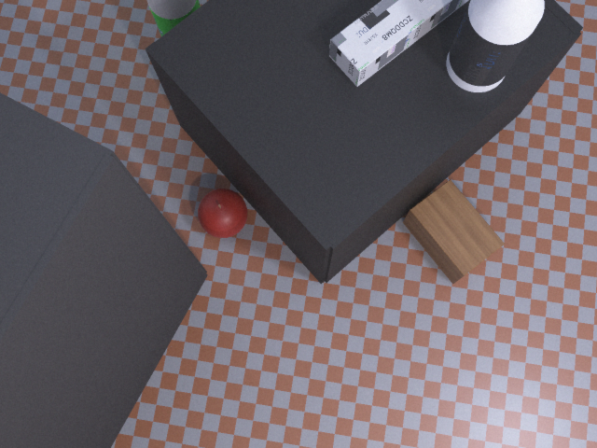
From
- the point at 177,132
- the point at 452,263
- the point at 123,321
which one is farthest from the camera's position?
the point at 177,132

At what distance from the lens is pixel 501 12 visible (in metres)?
0.605

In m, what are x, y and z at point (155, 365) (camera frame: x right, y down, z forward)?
(-0.174, 0.172, 0.878)

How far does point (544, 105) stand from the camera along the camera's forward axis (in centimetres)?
96.3

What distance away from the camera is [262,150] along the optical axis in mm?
721

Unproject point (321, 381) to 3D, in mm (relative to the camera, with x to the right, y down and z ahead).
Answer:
(28, 192, 882)

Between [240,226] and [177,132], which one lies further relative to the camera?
[177,132]

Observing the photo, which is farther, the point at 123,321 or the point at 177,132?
the point at 177,132

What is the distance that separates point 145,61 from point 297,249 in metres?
0.345

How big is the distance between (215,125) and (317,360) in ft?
1.081

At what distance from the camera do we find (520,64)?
29.16 inches

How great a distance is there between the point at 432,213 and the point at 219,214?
0.255 m

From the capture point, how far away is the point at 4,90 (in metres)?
0.974

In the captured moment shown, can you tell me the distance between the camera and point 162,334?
83.6 cm

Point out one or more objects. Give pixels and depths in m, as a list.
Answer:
- block (451, 231): 0.857 m

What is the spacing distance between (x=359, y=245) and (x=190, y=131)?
0.856ft

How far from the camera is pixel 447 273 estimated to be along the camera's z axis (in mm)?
897

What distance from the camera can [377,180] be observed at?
28.08 inches
